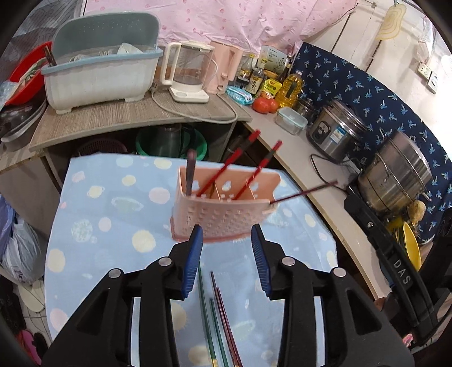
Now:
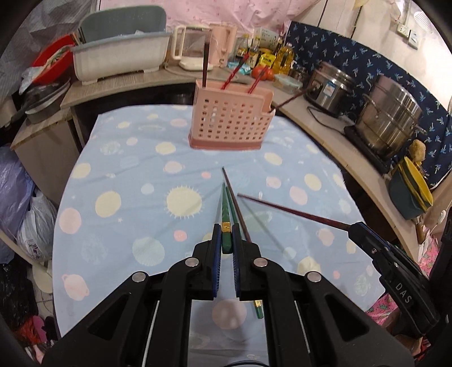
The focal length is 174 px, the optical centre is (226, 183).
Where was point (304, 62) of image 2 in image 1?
[311, 91]
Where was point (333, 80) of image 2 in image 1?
[343, 125]
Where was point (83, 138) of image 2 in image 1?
[59, 176]
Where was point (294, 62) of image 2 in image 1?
[300, 91]
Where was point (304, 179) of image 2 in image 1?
hidden
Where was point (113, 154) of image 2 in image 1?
[86, 242]
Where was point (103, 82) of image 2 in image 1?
[77, 115]
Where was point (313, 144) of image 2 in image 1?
[312, 214]
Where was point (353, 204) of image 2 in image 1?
hidden
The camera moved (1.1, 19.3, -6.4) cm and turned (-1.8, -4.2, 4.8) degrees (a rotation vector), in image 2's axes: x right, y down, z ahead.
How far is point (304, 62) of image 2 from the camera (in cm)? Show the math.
Same point in image 1: (311, 91)
Lens distortion: too large to triangulate
Depth ≈ 96.7 cm
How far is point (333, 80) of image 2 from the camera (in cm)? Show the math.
Same point in image 1: (343, 125)
Lens distortion: too large to triangulate
Depth ≈ 63.1 cm
